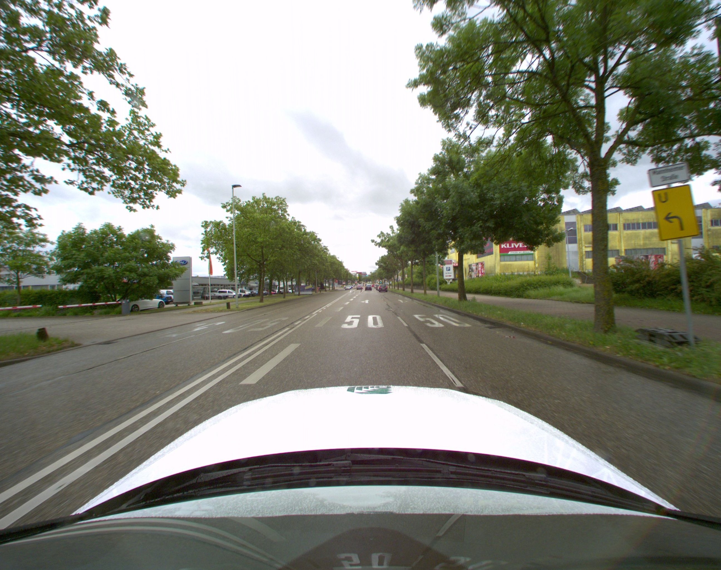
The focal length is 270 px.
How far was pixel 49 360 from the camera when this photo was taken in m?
7.26

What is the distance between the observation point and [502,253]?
45.5 meters

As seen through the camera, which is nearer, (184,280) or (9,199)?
(9,199)

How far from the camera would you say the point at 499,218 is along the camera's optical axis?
15.3 meters

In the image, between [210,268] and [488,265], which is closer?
[210,268]

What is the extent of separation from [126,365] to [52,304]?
23.1m

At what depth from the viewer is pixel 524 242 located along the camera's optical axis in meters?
15.3

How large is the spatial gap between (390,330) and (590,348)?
16.5 ft

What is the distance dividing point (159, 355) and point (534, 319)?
10.7 meters

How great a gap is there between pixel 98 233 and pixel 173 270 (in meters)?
5.91

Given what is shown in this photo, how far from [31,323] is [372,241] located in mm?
36130

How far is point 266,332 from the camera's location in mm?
9136

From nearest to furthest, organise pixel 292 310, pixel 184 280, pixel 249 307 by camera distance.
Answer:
pixel 292 310, pixel 249 307, pixel 184 280

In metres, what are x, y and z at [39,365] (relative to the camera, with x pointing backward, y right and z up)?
(-6.68, -8.07, -2.02)

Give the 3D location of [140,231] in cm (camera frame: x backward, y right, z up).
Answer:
(-2230, -1862, 427)

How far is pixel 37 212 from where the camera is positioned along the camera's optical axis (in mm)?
9023

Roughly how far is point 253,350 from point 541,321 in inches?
321

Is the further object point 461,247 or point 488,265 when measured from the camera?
point 488,265

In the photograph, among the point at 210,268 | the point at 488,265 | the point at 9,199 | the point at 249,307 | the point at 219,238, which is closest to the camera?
the point at 9,199

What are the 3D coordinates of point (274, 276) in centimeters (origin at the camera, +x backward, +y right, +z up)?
(-4341, -1456, 108)

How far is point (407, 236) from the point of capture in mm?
16806

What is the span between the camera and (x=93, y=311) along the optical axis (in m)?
19.4

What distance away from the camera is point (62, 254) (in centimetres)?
1838
